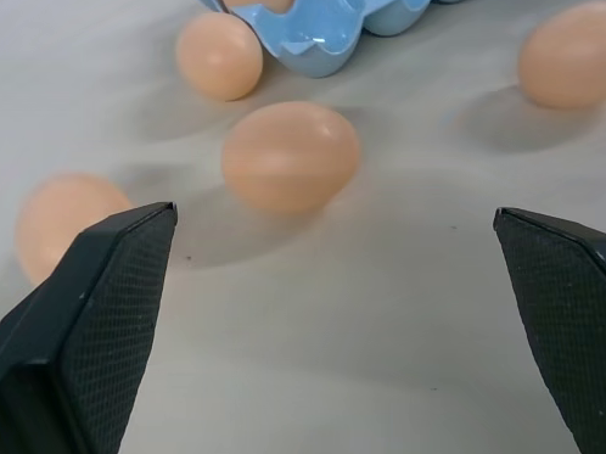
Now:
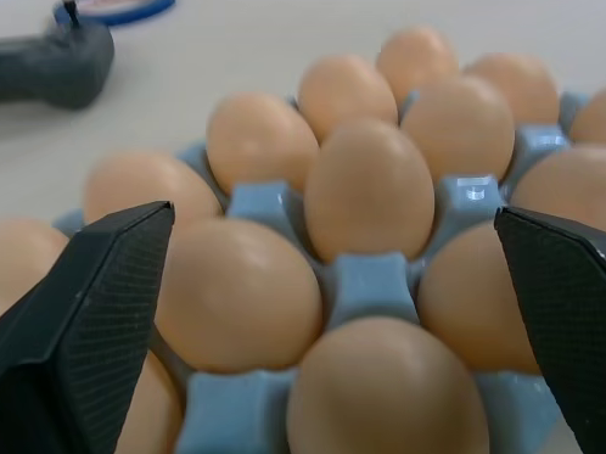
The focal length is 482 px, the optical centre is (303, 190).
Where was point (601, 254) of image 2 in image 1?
on the gripper
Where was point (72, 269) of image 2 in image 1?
on the gripper
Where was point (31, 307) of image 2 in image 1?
on the gripper
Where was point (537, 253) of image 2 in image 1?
on the gripper
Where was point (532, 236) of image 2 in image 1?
on the gripper
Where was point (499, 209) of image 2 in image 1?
on the gripper
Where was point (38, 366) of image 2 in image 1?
on the gripper
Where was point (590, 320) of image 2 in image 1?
on the gripper
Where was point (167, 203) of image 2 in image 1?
on the gripper
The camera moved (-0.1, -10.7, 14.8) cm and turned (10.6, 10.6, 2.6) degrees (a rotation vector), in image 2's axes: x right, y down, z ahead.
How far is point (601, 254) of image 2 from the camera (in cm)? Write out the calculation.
Match in image 1: it moves with the camera, so can't triangulate
Depth by eye ≈ 7.0 cm
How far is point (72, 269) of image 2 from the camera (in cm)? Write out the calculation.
Match in image 1: it moves with the camera, so can't triangulate
Depth by eye ≈ 6.7 cm
